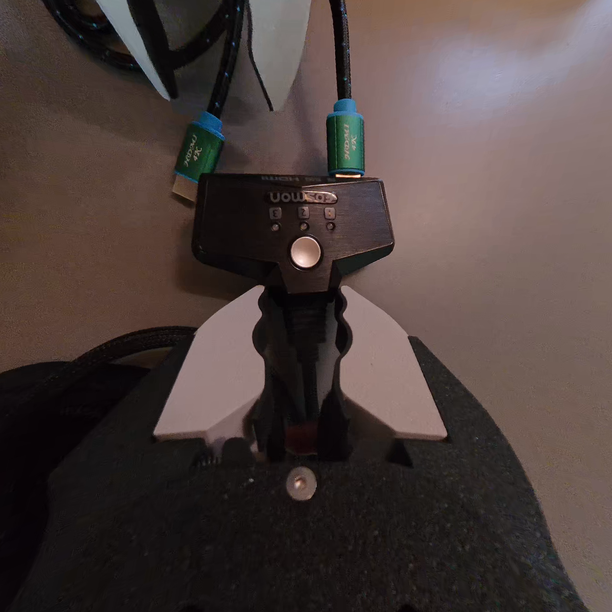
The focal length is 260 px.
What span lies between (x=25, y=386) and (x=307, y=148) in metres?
0.19

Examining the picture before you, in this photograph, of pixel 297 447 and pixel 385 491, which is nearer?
pixel 385 491

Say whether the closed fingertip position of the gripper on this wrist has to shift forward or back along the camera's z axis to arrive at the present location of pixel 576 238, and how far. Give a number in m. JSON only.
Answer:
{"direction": "forward", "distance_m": 0.024}

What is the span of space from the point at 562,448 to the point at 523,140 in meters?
0.20

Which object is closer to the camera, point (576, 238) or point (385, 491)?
point (385, 491)

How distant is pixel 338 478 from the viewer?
0.05 metres

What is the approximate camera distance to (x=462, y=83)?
0.526 ft

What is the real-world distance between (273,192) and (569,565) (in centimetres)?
29.3

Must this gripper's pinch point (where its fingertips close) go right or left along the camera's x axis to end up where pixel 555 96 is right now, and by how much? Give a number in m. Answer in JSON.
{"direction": "right", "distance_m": 0.163}

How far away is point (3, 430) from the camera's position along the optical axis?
116 mm

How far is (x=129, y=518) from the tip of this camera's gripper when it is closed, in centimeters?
11.3

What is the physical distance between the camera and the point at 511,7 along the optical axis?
0.16m

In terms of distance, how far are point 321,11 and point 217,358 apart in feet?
0.68

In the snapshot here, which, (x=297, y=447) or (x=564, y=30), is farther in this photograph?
(x=564, y=30)

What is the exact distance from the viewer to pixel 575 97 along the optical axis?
0.552 feet

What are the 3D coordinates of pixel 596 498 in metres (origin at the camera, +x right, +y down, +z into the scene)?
(0.192, 0.127, 0.169)

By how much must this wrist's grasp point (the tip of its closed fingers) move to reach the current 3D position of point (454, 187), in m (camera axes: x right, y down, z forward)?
(0.095, -0.066, 0.015)

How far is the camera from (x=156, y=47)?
107 millimetres

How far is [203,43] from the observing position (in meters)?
0.14

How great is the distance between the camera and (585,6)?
169 millimetres

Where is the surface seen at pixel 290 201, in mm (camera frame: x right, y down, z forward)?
(-7, -48, 119)

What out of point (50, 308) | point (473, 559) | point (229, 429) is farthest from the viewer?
point (50, 308)

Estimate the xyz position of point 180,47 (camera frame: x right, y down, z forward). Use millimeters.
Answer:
(-70, -143, 142)

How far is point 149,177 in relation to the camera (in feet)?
0.46

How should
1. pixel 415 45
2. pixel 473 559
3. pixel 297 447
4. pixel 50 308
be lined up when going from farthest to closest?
1. pixel 415 45
2. pixel 50 308
3. pixel 297 447
4. pixel 473 559

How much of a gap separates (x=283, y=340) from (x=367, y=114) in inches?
5.67

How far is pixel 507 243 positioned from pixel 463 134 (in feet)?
0.24
